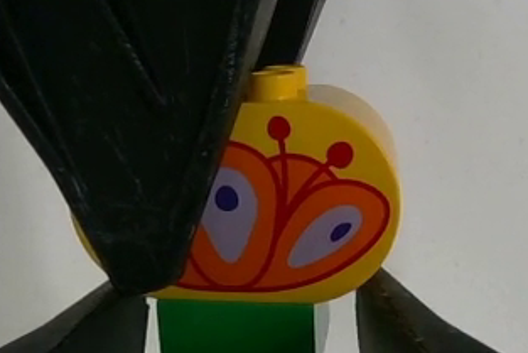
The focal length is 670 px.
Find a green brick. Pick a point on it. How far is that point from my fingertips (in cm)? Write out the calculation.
Where the fingertips would meet: at (251, 282), depth: about 14.9 cm
Green brick: at (216, 343), depth: about 13.1 cm
Ahead = object depth - fingertip depth = 13.1 - 14.9 = -1.8 cm
Right of the fingertips: about -0.6 cm
Down from the fingertips: about 1.0 cm
Total distance = sqrt(ahead^2 + right^2 + down^2) = sqrt((-1.8)^2 + (-0.6)^2 + 1.0^2) = 2.1 cm
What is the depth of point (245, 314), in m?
0.129
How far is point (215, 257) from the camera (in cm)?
12.5
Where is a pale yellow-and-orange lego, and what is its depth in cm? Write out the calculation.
Location: (299, 223)
Edges: (217, 176), (386, 251)
Size in the image = sqrt((386 - 217)^2 + (251 - 176)^2) = 185 px
Real size: about 3.3 cm
Depth = focal length * real size / size in the image = 670 * 3.3 / 185 = 12.0 cm
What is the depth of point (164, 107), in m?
0.109
